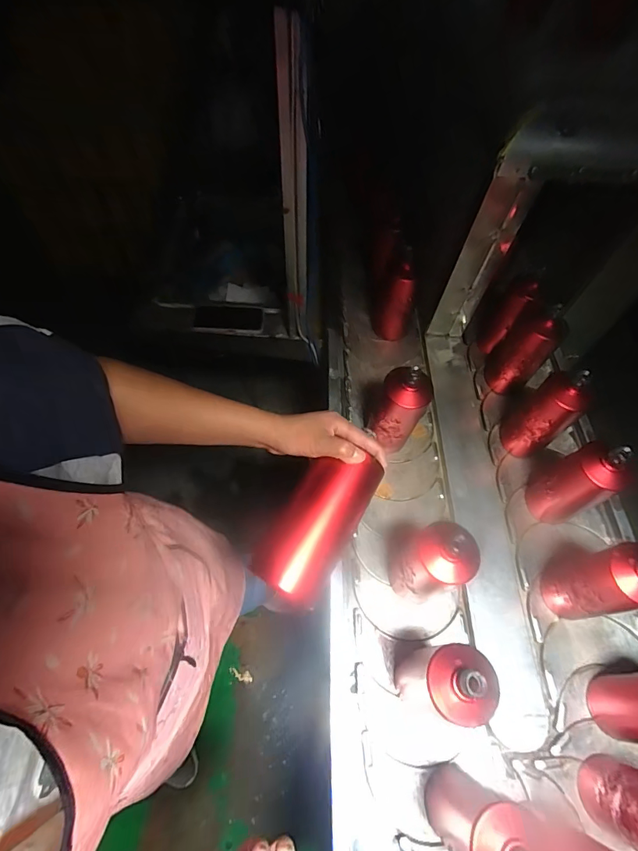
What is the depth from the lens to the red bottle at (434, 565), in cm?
60.4
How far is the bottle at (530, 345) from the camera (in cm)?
83.0
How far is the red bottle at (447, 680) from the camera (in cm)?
52.5
